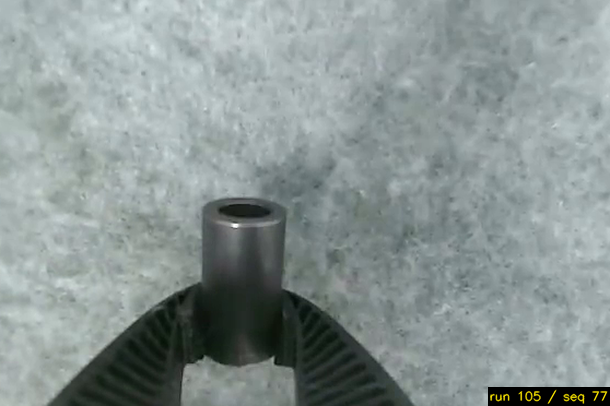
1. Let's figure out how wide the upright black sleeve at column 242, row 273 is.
1.9 cm.
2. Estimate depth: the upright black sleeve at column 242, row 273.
11.0 cm.
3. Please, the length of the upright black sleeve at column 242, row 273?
4.0 cm.
